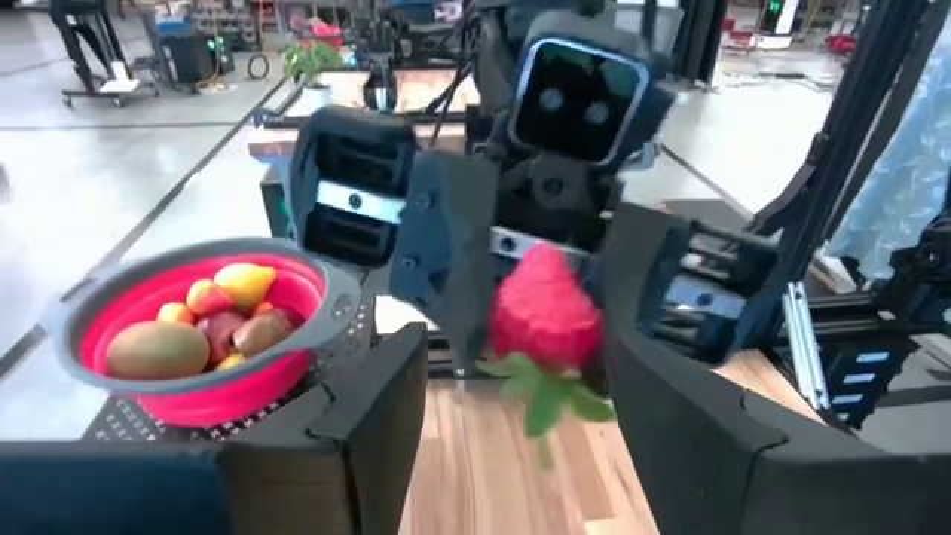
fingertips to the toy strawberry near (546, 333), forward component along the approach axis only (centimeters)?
1.2 centimeters.
